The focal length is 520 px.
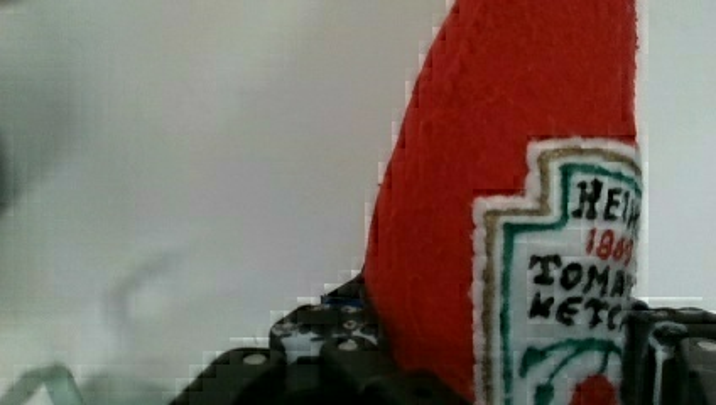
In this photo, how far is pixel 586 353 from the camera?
5.61 inches

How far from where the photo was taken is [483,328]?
0.466 feet

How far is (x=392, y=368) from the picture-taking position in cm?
10.0

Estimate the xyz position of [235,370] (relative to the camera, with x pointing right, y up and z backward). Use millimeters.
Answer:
(-25, -33, -99)

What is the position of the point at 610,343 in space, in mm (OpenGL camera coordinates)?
(67, -40, -144)

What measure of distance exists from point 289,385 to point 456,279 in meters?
0.060

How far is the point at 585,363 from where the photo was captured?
142 mm

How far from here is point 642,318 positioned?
0.126 m

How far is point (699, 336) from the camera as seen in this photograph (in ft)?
0.383

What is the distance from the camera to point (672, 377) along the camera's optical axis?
11.0 centimetres

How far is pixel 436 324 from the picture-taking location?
148 mm

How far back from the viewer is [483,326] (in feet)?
0.466

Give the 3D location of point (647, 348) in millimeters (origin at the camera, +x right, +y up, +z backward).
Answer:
(64, -34, -119)
